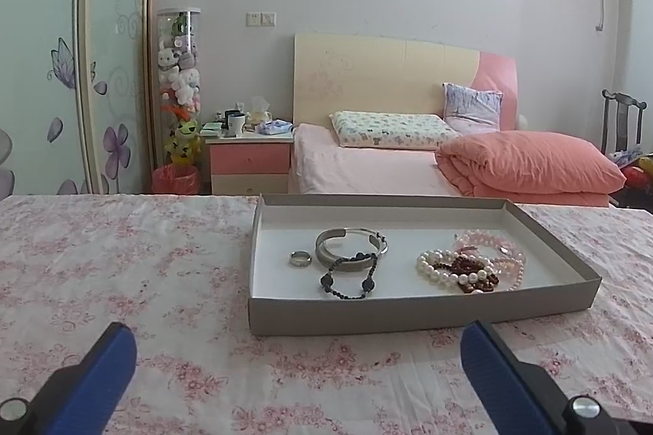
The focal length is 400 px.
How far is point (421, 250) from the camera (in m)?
0.41
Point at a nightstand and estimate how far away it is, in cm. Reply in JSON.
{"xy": [249, 165], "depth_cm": 212.5}
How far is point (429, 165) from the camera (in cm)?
174.3
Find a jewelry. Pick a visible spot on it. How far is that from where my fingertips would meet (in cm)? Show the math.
Where the fingertips would meet: at (298, 320), depth ~ 13.1 cm
Jewelry: at (377, 240), depth ~ 42.3 cm
Ahead = object depth - fingertip depth = 42.3 - 13.1 = 29.2 cm
Right of the fingertips ~ 8.5 cm
Down from the fingertips ~ -1.0 cm
Straight-line distance = sqrt(ahead**2 + right**2 + down**2) = sqrt(29.2**2 + 8.5**2 + (-1.0)**2) = 30.4 cm
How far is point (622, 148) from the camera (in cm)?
205.9
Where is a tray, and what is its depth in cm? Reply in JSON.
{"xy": [288, 301], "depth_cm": 27.3}
